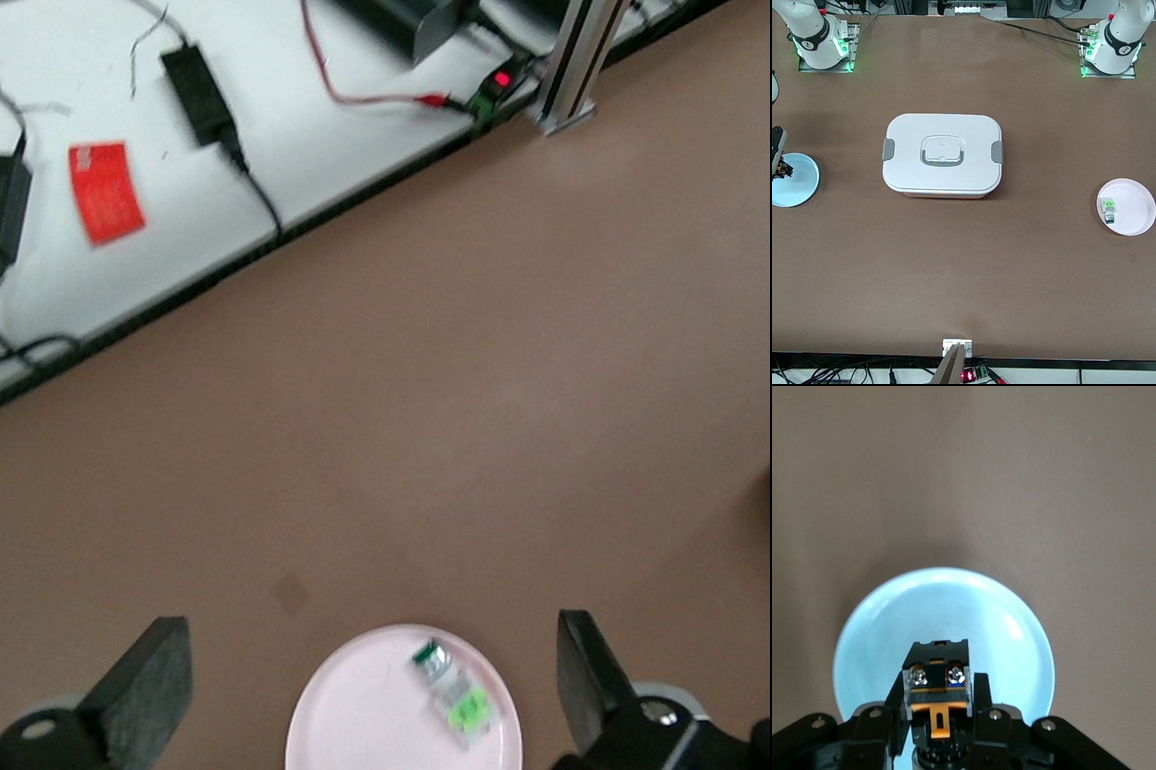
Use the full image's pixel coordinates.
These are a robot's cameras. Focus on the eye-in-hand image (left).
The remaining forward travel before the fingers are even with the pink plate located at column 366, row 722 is 12.4 in.
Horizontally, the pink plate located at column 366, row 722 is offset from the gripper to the left.
